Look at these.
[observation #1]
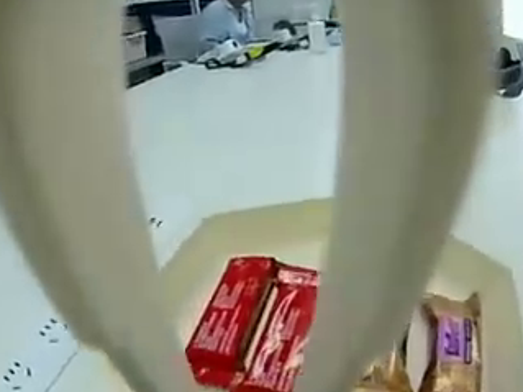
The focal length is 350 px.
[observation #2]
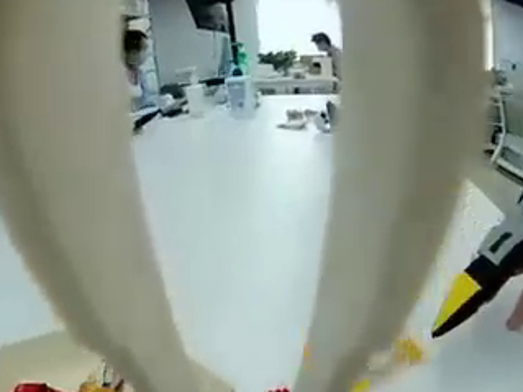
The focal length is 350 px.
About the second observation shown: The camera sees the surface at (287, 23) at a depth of 418.6 cm.
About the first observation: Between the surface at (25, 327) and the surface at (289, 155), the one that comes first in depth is the surface at (25, 327).
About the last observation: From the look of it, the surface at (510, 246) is 20.6 cm from the camera.
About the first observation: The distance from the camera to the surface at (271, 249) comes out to 22.4 cm.
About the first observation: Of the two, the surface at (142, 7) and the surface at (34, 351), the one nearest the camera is the surface at (34, 351).
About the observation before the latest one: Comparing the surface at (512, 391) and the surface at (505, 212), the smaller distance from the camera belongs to the surface at (512, 391).
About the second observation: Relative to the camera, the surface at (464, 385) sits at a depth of 18.4 cm.
